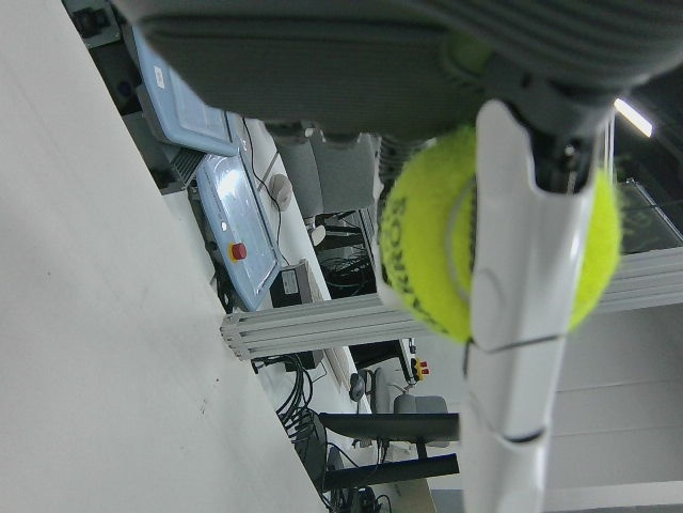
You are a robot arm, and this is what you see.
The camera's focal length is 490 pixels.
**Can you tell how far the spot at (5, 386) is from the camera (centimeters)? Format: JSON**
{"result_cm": 35.9}

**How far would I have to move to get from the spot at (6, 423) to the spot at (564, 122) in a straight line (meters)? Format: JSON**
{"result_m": 0.418}

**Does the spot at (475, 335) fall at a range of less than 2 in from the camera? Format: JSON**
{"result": false}

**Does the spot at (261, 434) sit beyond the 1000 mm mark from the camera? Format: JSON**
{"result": false}

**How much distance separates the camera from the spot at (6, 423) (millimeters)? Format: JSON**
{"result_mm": 354}

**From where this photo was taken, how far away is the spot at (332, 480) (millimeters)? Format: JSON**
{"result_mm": 1106}

